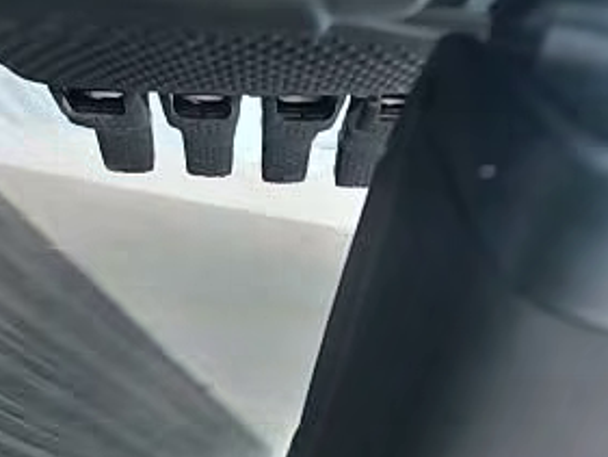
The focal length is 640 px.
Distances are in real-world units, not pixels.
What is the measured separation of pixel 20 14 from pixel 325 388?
0.134 ft

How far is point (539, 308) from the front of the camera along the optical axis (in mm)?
40

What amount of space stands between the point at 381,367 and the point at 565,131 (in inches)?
0.78

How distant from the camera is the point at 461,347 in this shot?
0.04 metres

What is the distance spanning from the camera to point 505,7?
1.90 inches

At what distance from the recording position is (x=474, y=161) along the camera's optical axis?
0.04 m

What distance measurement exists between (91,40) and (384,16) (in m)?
0.03

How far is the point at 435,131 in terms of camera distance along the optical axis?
0.05m

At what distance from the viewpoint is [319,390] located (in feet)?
0.18

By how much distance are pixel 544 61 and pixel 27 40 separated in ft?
0.18

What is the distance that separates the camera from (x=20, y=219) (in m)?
0.81

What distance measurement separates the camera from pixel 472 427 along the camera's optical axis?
0.04 metres

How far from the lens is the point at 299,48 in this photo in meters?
0.07

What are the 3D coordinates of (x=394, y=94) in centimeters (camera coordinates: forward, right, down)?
(8.6, 1.2, -1.7)

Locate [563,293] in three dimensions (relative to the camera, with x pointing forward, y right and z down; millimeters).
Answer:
(40, 16, 4)

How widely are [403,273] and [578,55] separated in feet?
0.06

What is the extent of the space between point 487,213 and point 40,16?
40 mm

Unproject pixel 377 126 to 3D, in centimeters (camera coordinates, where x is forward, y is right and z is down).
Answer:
(11.4, 1.3, -1.7)
